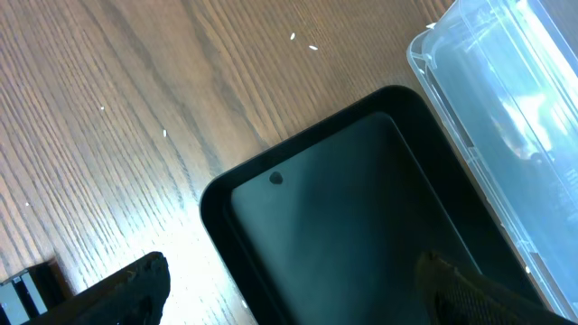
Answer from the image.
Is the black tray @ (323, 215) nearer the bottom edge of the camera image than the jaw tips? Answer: no
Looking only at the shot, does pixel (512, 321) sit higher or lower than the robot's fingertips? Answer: lower
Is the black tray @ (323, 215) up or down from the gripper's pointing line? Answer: down
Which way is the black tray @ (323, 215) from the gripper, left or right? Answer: right
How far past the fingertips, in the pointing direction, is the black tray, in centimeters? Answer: 13.6
